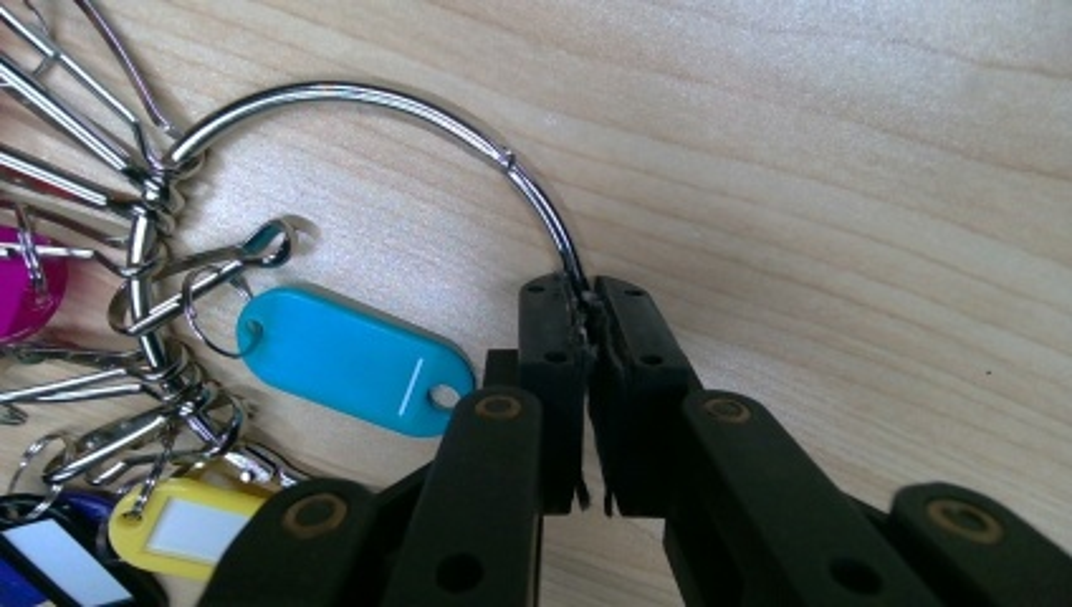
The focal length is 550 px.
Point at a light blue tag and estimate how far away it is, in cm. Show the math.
Location: (340, 355)
Opposite edges: (334, 408), (374, 309)
Size in pixels = √((374 - 334)² + (408 - 309)²) = 107 px
True size ≈ 2.2 cm
Depth = focal length · true size / size in pixels = 550 · 2.2 / 107 = 11.3 cm
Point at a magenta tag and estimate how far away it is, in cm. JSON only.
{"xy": [29, 304], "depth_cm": 10.4}
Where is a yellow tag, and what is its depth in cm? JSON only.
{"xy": [173, 542], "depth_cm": 11.8}
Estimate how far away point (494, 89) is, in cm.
9.6
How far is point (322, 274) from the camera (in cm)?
10.8
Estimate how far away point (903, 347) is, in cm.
10.8
